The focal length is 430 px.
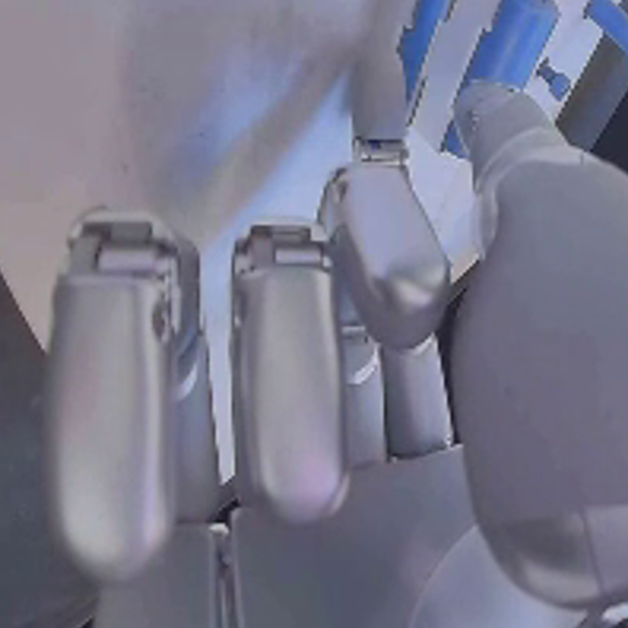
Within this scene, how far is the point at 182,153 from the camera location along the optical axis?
107mm

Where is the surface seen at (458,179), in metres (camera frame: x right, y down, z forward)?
(0.085, -0.064, 0.239)

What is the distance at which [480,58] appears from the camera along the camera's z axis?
126 millimetres

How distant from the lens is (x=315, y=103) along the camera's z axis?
0.123 metres

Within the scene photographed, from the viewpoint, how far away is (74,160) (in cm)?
8.9

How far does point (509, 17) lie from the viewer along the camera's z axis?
0.370 ft

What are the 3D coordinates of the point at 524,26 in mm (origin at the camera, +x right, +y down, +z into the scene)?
(66, -75, 113)

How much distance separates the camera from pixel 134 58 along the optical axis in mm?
82

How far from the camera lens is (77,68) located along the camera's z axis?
76 mm

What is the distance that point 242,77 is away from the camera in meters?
0.101

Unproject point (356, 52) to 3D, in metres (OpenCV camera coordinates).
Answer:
(0.011, -0.062, 0.117)

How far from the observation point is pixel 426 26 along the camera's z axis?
0.104 metres
